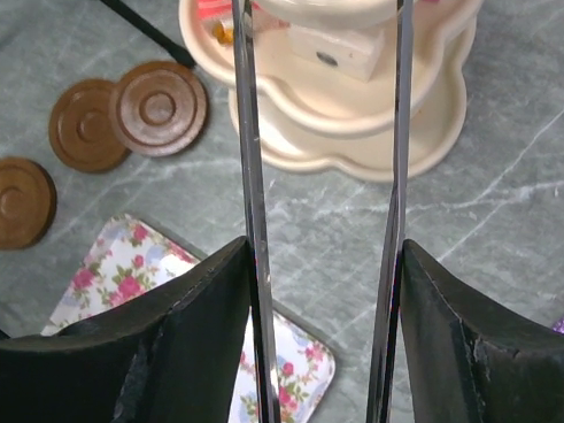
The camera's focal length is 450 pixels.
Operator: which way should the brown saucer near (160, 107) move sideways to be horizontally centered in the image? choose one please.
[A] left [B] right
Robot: B
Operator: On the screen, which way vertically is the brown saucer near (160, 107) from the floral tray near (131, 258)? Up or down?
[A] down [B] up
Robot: B
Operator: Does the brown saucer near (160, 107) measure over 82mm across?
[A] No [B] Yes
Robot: B
